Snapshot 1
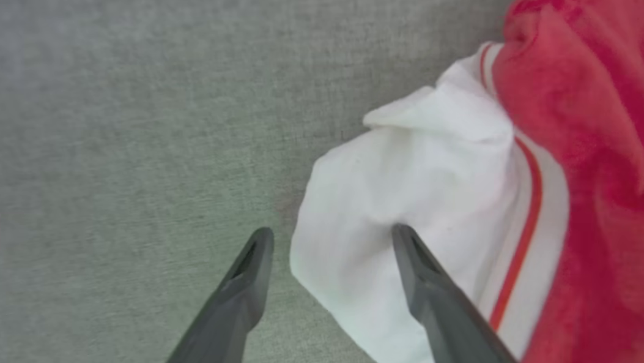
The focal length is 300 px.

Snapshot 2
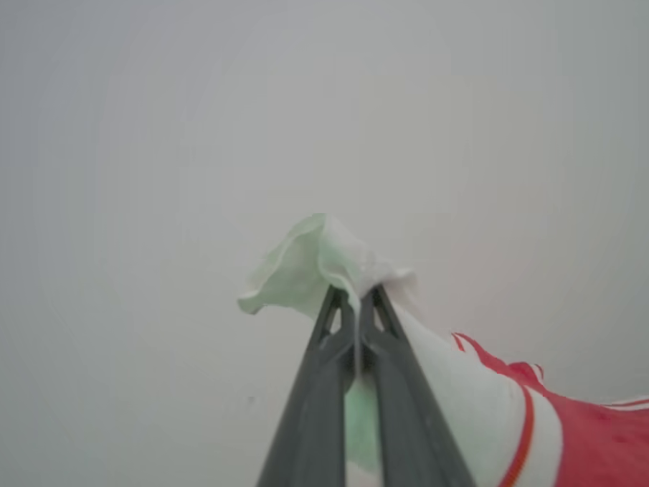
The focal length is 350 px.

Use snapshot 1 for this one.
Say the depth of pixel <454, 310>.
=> About 6.6 cm from the camera.
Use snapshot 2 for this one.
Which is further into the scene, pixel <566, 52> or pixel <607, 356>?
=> Pixel <566, 52>, I'd say.
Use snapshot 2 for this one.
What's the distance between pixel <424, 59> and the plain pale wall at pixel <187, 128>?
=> Roughly 28.3 cm.
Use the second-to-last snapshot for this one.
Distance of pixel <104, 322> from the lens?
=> The depth is 12.2 cm.
